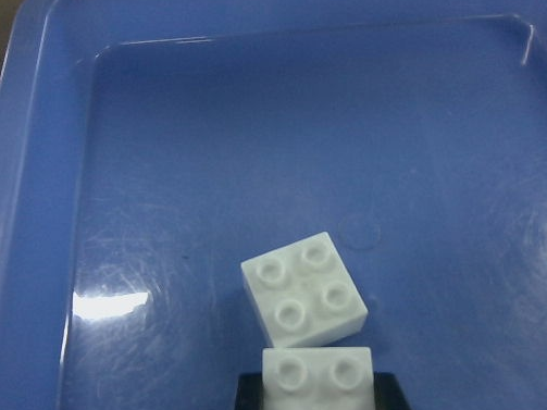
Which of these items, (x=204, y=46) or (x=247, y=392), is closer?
(x=247, y=392)

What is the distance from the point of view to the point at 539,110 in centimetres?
22.5

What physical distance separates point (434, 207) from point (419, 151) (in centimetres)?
2.8

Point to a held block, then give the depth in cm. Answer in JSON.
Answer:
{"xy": [318, 408], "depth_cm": 14.0}

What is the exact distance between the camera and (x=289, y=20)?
0.826 ft

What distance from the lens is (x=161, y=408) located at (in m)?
0.163

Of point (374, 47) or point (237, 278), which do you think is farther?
point (374, 47)

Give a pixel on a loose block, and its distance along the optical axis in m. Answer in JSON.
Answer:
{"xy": [303, 289], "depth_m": 0.162}

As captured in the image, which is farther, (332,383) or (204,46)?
(204,46)

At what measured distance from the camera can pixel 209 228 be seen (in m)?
0.198

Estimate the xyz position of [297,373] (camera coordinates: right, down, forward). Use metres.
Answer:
(0.007, 0.049, 0.145)

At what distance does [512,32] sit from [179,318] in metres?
0.210

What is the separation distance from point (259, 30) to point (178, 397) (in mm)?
175

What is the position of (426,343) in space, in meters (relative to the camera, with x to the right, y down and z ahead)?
(0.053, 0.048, 0.173)

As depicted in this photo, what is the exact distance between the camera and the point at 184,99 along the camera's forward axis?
0.234m

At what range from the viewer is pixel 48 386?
0.166 metres

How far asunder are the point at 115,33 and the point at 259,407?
192 millimetres

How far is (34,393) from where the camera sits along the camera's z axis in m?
0.161

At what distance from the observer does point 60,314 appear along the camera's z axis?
0.180m
